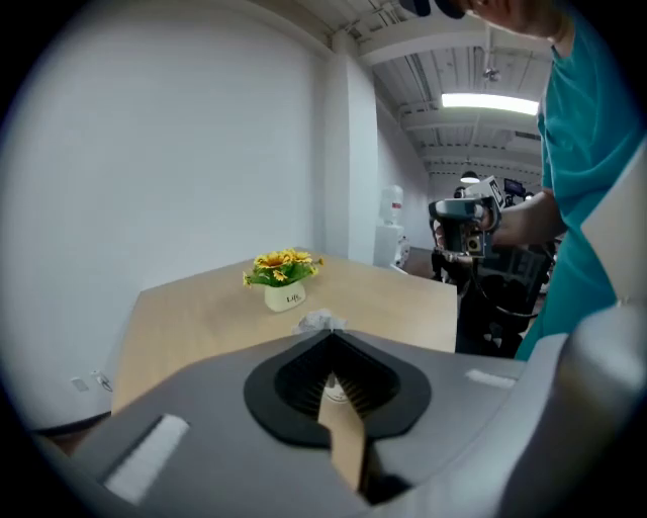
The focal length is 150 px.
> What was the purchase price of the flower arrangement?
The photo cannot show its price.
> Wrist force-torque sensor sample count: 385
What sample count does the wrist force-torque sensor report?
The wrist force-torque sensor reports a sample count of 385.
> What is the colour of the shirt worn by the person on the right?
Teal.
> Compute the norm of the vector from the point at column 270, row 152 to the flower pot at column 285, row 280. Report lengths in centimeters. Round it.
Roughly 84 cm.
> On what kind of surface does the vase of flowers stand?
A light wooden table.
